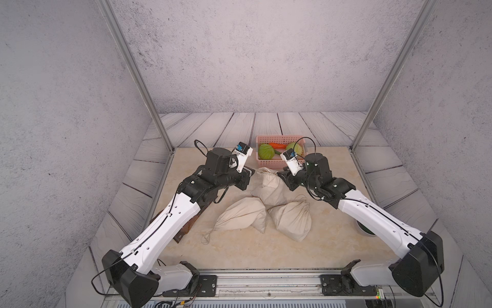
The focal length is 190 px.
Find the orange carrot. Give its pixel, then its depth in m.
(274, 145), 1.231 m
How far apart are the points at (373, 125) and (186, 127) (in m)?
1.072
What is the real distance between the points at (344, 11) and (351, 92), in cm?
36.7
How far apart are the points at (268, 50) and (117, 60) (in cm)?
63.0
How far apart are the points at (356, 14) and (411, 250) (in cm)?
83.4
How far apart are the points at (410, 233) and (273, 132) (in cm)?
85.1
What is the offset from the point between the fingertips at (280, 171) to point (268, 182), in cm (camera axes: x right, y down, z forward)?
-5.0, 4.7, -0.8
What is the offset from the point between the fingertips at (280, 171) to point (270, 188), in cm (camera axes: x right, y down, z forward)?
-3.6, 7.2, 1.2
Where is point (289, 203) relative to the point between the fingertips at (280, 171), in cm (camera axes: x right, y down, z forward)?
5.5, 15.0, 7.8
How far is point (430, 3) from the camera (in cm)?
70.3
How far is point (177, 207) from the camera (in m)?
0.462
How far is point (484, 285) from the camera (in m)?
0.568
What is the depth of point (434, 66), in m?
0.713
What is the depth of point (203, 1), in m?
0.719
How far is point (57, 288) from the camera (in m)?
0.545
